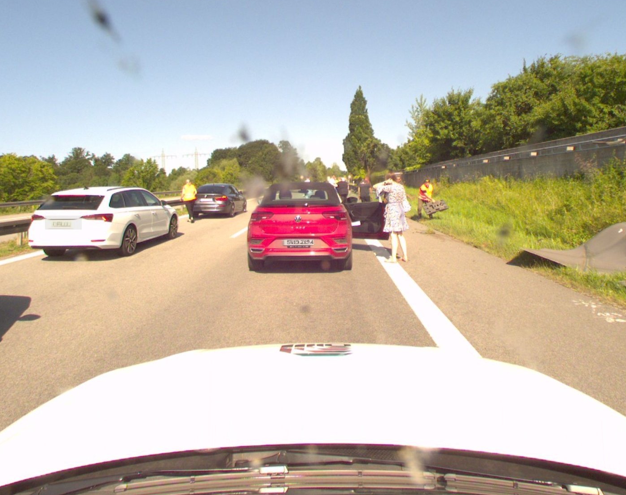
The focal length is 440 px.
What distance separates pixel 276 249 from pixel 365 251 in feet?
9.93

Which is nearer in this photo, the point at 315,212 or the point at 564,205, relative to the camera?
the point at 315,212

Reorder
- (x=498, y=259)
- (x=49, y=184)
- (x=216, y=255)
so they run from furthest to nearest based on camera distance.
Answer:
1. (x=49, y=184)
2. (x=216, y=255)
3. (x=498, y=259)

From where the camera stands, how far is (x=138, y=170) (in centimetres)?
6926

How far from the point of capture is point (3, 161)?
39.8 metres

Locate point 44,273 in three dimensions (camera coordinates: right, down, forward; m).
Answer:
(-4.70, 0.41, 7.74)

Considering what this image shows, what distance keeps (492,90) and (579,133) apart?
22.1ft

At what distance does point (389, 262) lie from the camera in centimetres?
811

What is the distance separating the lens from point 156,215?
1065cm

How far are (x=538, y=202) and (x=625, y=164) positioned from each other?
278 centimetres

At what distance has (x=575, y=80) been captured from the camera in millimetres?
16919

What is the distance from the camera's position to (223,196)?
1792 cm

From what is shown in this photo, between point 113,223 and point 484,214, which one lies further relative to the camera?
point 484,214

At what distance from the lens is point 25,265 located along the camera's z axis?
8.43 m

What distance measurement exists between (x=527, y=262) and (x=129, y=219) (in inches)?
308

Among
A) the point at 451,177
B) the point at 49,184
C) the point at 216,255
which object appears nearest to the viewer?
the point at 216,255

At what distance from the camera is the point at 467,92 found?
28.2 metres

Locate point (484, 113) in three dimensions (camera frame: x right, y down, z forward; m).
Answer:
(8.67, -6.72, 21.37)

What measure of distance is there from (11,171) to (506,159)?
4530 centimetres

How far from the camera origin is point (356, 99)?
205 feet

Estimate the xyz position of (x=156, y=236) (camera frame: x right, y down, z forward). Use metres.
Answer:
(-3.82, -0.30, 10.68)

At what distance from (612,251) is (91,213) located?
1006cm

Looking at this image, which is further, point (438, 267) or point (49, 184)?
point (49, 184)
